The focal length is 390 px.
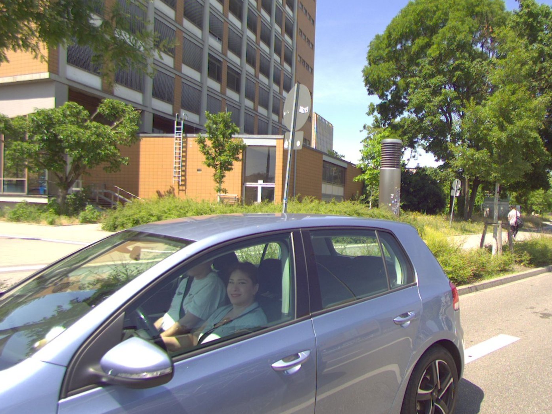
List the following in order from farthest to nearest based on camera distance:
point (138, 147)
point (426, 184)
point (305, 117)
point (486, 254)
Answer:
point (426, 184)
point (138, 147)
point (486, 254)
point (305, 117)

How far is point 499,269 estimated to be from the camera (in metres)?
8.98

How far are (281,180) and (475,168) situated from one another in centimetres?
1301

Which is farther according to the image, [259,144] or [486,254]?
[259,144]

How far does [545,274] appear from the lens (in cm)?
932

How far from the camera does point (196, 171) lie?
2409 cm

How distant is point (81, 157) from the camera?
65.4 feet

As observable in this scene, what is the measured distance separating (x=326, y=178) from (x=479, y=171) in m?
18.7

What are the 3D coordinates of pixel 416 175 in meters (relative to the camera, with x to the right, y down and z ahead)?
(14.65, -3.15, 40.04)

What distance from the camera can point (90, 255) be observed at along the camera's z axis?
257 cm

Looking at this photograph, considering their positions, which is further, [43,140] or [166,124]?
[166,124]

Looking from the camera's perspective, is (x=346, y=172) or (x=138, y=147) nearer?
(x=138, y=147)

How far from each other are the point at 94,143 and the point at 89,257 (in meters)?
19.4

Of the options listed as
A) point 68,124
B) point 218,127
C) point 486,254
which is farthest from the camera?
point 68,124

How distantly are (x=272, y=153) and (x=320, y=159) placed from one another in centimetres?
340

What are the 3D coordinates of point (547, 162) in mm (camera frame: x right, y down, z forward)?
(21263, -3367, 29414)

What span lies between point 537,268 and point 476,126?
3858mm

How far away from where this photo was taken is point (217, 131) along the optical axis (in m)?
17.7

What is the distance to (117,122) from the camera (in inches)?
869

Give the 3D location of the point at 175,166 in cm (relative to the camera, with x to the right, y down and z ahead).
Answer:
(-606, -233, 2441)

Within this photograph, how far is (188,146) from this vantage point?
79.5 ft

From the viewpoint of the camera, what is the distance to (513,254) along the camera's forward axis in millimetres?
9289

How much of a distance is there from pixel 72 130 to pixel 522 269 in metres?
19.7
